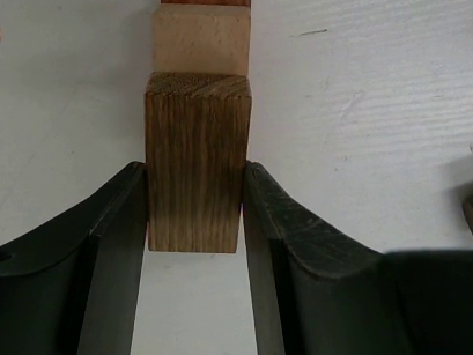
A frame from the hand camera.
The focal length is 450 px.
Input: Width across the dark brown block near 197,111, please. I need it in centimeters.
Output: Close to 2.9 centimeters.
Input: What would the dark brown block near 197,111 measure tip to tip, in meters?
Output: Around 0.058 meters, longest side.
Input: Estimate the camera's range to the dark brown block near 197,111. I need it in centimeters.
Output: 12.8 centimeters.
